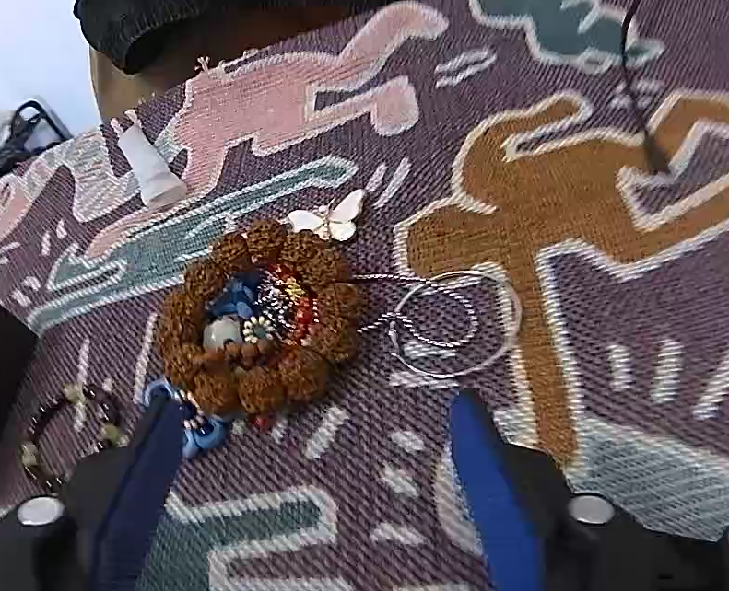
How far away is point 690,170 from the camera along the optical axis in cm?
21.8

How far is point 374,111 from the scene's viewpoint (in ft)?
1.085

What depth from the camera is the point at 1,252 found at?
1.358 ft

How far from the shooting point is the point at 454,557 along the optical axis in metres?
0.166

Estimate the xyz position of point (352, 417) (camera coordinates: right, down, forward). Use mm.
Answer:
(-4, 46, 211)

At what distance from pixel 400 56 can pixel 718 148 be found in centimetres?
21.3

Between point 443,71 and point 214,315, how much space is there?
20.5cm

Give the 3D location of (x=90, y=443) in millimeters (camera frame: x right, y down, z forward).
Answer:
(-131, 74, 247)

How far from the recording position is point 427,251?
9.71 inches

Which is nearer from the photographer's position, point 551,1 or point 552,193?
point 552,193

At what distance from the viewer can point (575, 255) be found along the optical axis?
8.57 inches

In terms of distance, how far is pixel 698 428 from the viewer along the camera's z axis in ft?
0.522

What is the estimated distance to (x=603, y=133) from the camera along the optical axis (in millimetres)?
249

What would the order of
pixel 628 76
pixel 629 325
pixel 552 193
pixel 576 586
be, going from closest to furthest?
1. pixel 576 586
2. pixel 629 325
3. pixel 552 193
4. pixel 628 76

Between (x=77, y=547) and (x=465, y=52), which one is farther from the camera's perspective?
(x=465, y=52)

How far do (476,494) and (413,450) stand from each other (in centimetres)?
9.7

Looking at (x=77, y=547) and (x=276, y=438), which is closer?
(x=77, y=547)

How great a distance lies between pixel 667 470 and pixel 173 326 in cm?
19.6

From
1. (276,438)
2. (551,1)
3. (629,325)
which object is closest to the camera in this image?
(629,325)

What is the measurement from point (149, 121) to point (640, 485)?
41.4 cm

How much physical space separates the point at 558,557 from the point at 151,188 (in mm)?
333

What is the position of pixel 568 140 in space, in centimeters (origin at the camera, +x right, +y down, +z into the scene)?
(10.0, -7.3, 25.6)

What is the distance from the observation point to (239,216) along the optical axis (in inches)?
12.29
